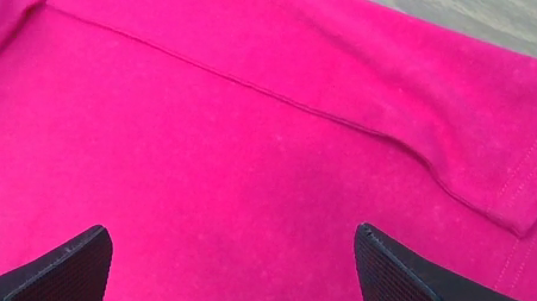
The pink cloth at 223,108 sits 7.2 inches from the gripper's fingertips.
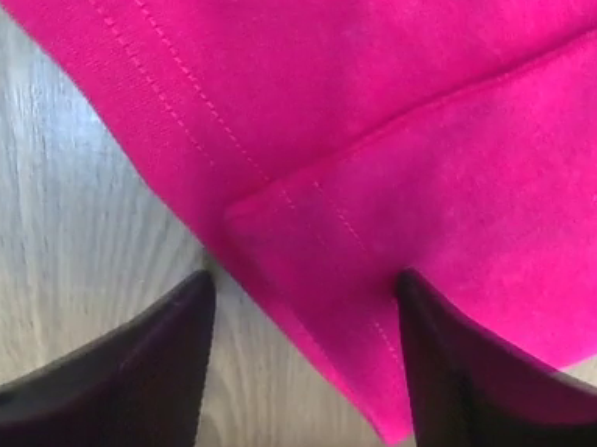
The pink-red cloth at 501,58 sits 2.7 inches from the gripper's fingertips.
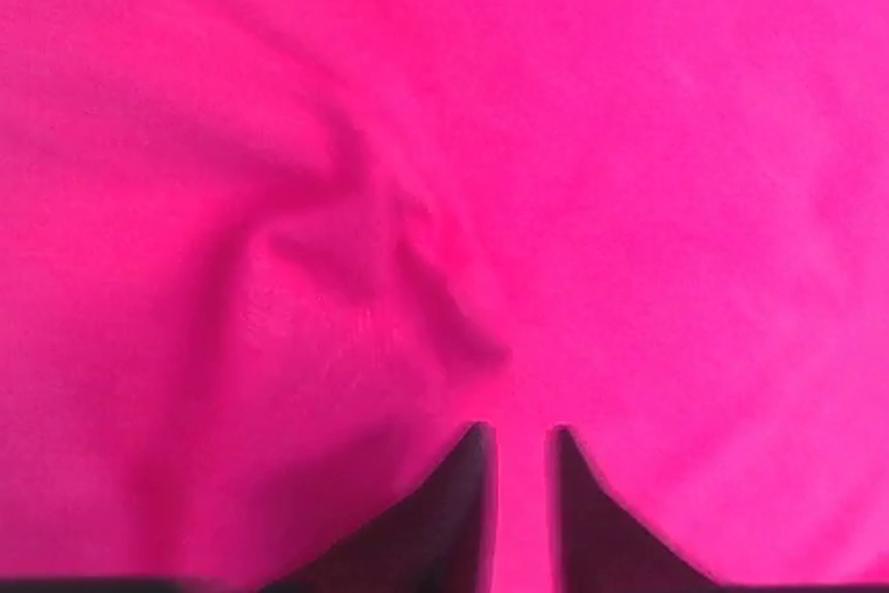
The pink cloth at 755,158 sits 4.0 inches from the gripper's fingertips.
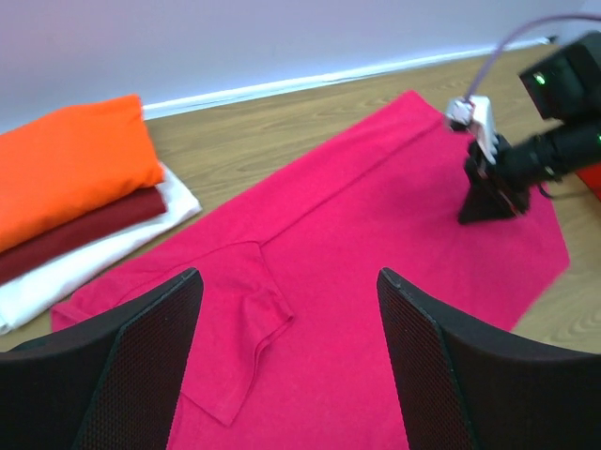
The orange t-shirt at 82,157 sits 15.3 inches from the gripper's fingertips.
